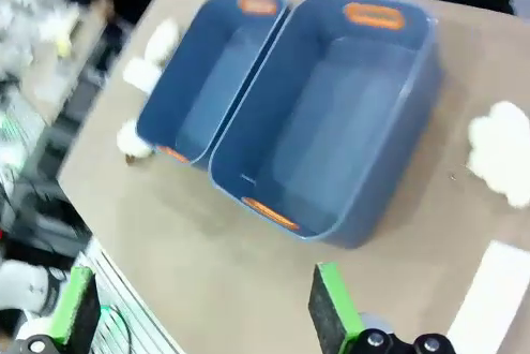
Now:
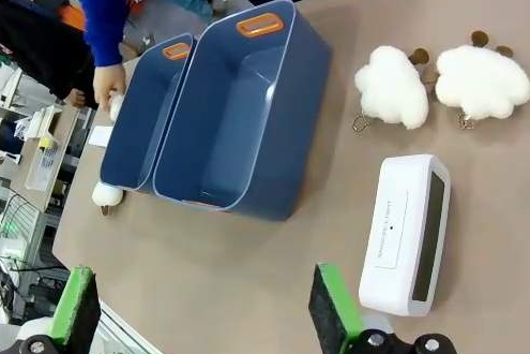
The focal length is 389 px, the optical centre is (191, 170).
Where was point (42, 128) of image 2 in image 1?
[63, 34]
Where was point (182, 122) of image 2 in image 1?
[255, 101]
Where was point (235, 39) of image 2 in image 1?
[338, 19]
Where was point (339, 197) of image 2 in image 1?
[418, 247]
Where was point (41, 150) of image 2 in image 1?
[58, 58]
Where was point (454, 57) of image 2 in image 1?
out of view
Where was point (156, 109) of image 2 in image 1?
[212, 63]
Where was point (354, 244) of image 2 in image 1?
[421, 302]
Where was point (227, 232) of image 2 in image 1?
[278, 236]
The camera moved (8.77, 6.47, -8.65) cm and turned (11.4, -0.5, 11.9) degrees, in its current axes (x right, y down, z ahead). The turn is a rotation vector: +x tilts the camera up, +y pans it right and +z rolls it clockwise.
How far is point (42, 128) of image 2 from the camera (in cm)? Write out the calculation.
Match in image 1: (63, 34)
Lens distortion: too large to triangulate
Estimated depth ≈ 216.9 cm
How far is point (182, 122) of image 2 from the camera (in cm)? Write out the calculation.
Match in image 1: (255, 101)
Lens distortion: small
With the camera's turn undone = (255, 101) rotated by (-11.4, 0.5, -11.9) degrees = (250, 167)
Parallax in x = 250 − 182 = 68 px
Pixels from centre = 250 − 191 = 59 px
Depth = (focal length × move right − pixels from centre × move ahead) / parallax = (389 × 8.77 − 59 × (-8.65)) / 68 = (3411.53 − (-510.35)) / 68 = 3921.88 / 68 = 57.7 cm
